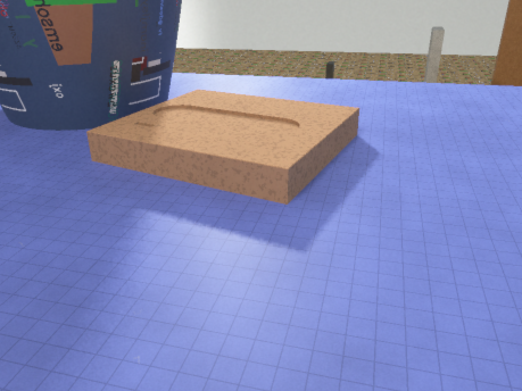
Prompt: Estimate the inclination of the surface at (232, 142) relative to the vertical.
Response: Around 90°.

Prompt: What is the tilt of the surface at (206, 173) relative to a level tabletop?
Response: Around 90°.

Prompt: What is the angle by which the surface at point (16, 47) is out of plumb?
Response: Around 13°.

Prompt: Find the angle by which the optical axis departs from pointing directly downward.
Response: Around 64°.

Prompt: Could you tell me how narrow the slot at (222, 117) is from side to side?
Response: Around 42mm.

